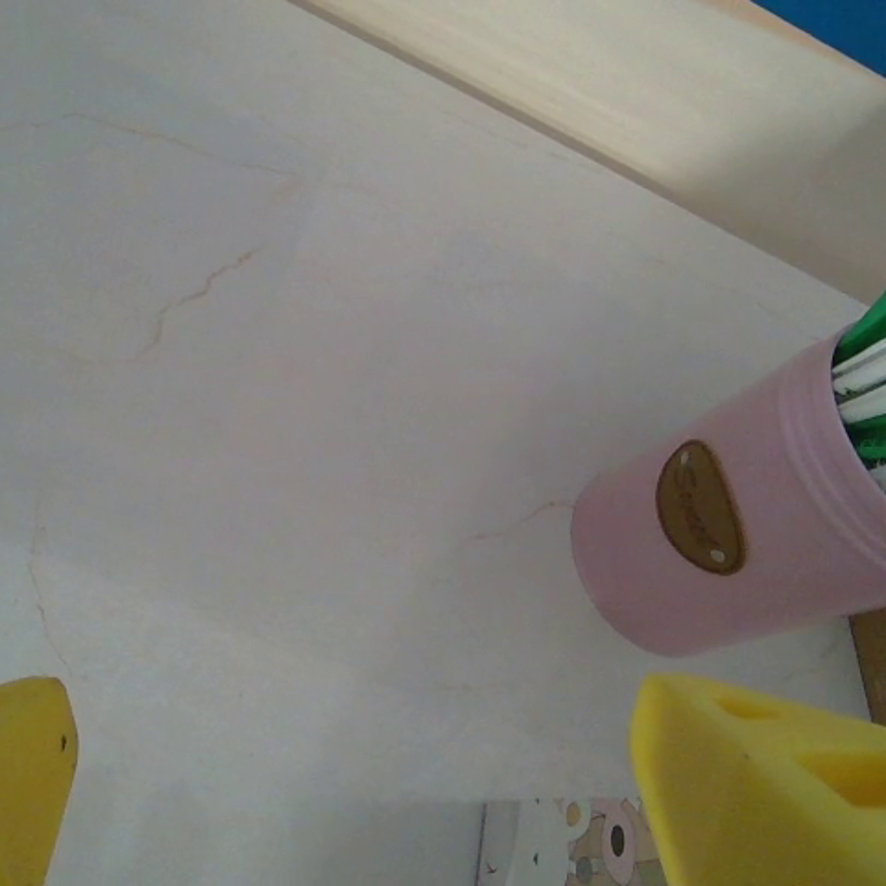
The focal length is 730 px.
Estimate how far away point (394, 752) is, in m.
0.303
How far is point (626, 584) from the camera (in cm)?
34.3
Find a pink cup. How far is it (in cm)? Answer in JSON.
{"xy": [752, 526], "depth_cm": 27.9}
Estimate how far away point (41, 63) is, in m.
0.403
